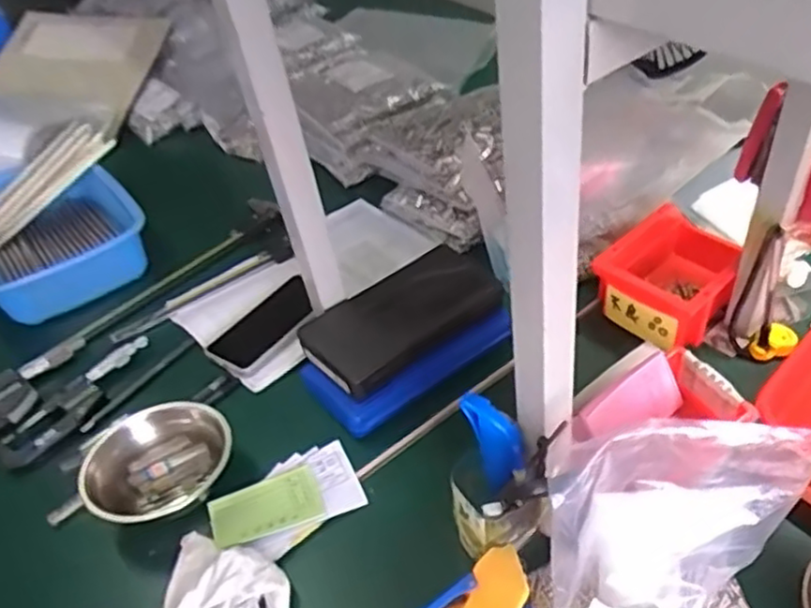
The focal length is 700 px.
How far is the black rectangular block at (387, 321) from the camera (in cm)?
73.2
